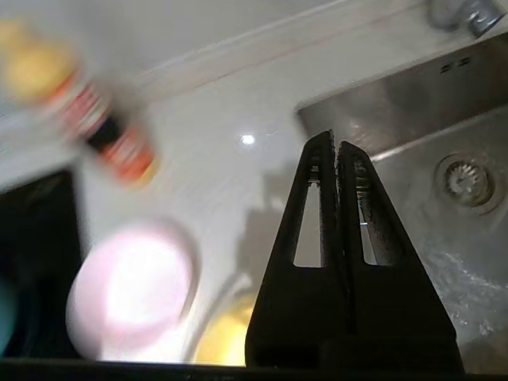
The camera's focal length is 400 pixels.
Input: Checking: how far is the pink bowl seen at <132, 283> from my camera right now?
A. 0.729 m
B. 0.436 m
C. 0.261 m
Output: B. 0.436 m
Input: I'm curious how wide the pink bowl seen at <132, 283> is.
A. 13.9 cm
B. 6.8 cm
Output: A. 13.9 cm
